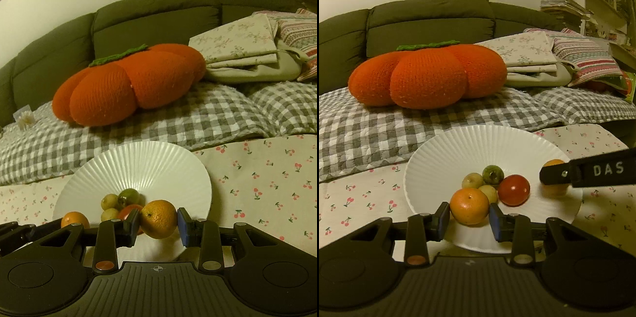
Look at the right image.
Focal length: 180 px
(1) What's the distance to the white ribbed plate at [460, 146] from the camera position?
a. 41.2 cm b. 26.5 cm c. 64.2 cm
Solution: b
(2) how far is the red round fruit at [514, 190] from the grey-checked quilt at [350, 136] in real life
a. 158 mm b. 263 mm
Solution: b
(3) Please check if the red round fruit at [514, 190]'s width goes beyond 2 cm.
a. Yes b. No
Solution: a
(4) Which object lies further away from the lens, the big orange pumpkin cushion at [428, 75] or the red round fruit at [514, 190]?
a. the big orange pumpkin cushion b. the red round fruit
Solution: a
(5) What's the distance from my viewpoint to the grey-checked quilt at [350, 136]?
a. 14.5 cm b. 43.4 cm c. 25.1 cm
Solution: c
